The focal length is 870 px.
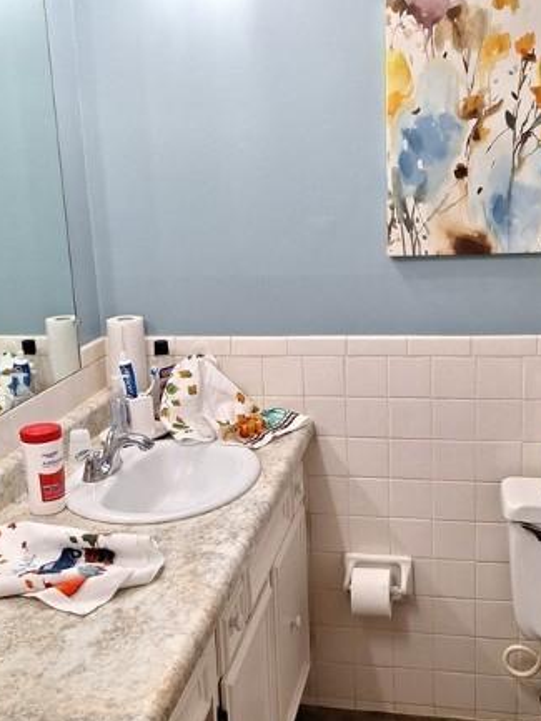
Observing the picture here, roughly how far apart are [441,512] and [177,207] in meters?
1.07

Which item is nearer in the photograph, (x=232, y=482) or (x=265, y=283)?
(x=232, y=482)

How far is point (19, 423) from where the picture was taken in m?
1.95

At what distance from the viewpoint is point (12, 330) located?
1.98 metres

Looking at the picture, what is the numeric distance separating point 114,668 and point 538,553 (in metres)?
1.22

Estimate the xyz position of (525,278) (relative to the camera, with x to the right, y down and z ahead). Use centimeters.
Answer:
(62, -20, 215)

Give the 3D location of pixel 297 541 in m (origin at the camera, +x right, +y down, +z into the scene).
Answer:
(0.07, 0.46, 2.21)

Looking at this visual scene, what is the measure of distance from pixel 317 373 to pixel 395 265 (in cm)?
35

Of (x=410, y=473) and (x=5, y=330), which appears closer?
(x=5, y=330)

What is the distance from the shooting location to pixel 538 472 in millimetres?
2227

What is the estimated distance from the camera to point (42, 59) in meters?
2.13

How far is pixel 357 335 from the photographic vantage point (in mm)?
2265

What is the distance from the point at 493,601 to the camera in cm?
233

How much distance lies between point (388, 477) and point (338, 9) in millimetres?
1183

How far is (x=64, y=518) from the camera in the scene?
174 centimetres

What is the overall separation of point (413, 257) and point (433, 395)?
0.36m

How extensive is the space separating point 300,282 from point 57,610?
45.2 inches

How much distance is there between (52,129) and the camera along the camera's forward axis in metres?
2.18

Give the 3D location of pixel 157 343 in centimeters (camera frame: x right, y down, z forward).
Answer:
(-31, -5, 238)

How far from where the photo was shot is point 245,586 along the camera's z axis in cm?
169
